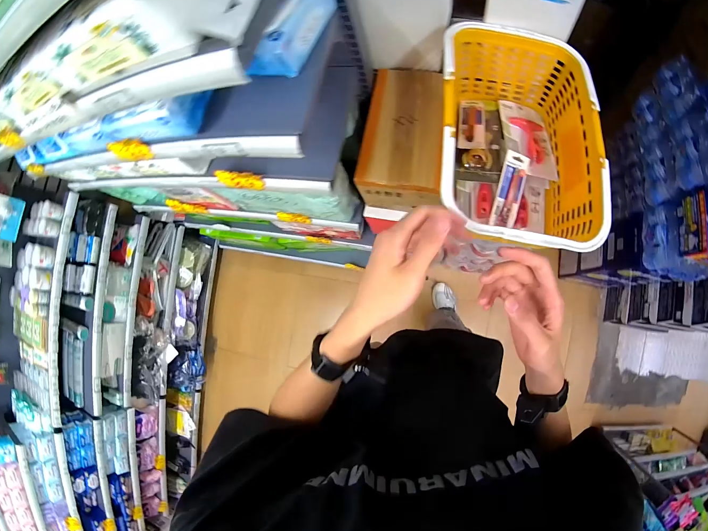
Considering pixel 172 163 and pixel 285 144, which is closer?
pixel 285 144

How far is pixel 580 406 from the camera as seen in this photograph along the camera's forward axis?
1.432m

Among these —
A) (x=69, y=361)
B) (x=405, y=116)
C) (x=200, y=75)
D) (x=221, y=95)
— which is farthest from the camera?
(x=69, y=361)

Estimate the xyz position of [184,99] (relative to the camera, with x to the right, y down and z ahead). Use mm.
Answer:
(-232, -239, 377)

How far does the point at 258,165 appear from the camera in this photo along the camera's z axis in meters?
0.581

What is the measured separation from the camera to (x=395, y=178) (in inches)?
25.42

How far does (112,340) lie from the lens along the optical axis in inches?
41.88

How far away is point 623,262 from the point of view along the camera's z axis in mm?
954

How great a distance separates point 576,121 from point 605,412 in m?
1.757

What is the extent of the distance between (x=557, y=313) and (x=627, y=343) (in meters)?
1.837

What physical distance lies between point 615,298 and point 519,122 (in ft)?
4.608

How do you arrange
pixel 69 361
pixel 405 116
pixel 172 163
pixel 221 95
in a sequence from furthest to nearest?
pixel 69 361, pixel 405 116, pixel 172 163, pixel 221 95

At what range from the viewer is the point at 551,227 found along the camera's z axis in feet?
2.068

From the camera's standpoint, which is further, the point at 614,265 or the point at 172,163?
the point at 614,265

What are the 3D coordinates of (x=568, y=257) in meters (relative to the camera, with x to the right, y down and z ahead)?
(1.072, -0.055, 1.397)

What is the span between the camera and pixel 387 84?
685mm

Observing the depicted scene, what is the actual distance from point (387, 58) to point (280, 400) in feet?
2.348

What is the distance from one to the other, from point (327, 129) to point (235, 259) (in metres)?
1.341

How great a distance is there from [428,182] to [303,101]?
0.315 m

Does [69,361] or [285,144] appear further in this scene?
[69,361]

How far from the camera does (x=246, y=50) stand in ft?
0.785

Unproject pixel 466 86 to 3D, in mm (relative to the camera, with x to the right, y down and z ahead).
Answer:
(274, -429, 675)

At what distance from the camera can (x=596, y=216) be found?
446 mm
